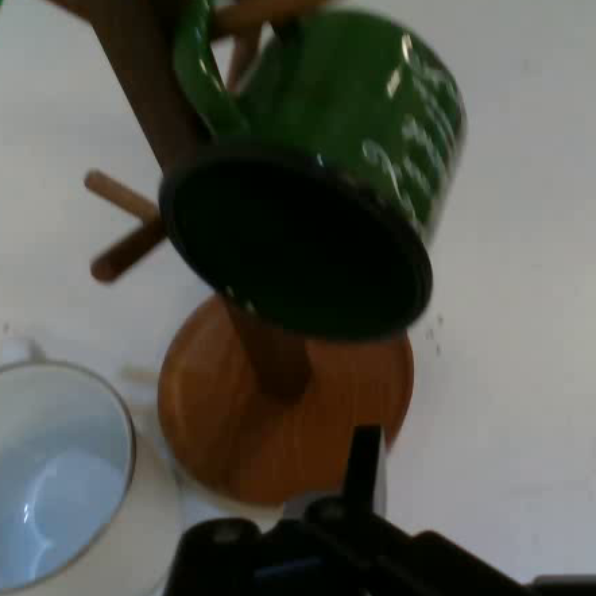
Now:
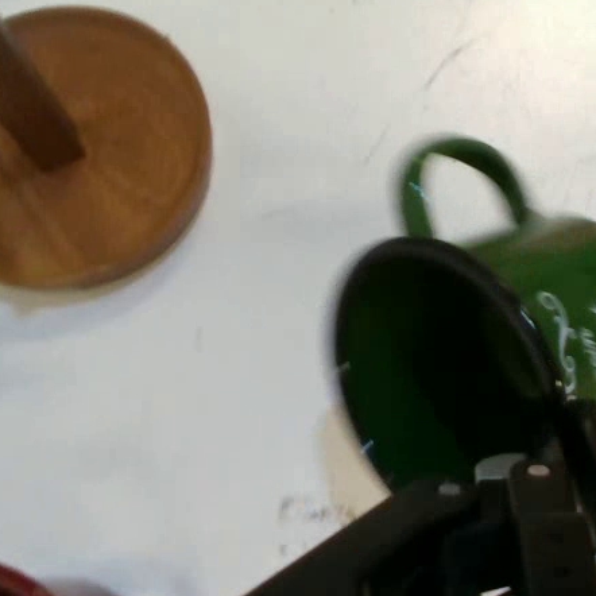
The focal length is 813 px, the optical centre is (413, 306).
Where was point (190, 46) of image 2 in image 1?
[454, 328]
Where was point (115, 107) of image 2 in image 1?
[390, 373]
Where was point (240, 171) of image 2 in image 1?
[487, 444]
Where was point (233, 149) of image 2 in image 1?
[483, 422]
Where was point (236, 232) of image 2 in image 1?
[479, 499]
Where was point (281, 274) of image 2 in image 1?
[516, 546]
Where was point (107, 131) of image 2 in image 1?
[382, 393]
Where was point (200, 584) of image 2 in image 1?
out of view
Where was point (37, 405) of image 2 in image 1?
out of view
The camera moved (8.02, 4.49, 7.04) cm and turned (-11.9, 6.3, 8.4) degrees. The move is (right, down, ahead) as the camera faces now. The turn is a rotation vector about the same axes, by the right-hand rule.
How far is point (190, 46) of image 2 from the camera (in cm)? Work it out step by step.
Same point in image 1: (454, 328)
Lens distortion: small
Without the rotation = (454, 328) rotated by (11.9, -6.3, -8.4) degrees = (355, 158)
Parallax in x = 355 − 190 = 165 px
Pixels from centre = 355 − 413 = -58 px
Depth = (focal length × move right − pixels from centre × move ahead) ÷ parallax = (813 × 8.02 − (-58) × 7.04) ÷ 165 = (6520.26 − (-408.32)) ÷ 165 = 6928.58 ÷ 165 = 42.0 cm
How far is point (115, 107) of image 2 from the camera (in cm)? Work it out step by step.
Same point in image 1: (390, 373)
Lens distortion: small
Without the rotation = (390, 373) rotated by (11.9, -6.3, -8.4) degrees = (297, 213)
Parallax in x = 297 − 115 = 182 px
Pixels from centre = 297 − 413 = -116 px
Depth = (focal length × move right − pixels from centre × move ahead) ÷ parallax = (813 × 8.02 − (-116) × 7.04) ÷ 182 = (6520.26 − (-816.64)) ÷ 182 = 7336.9 ÷ 182 = 40.3 cm
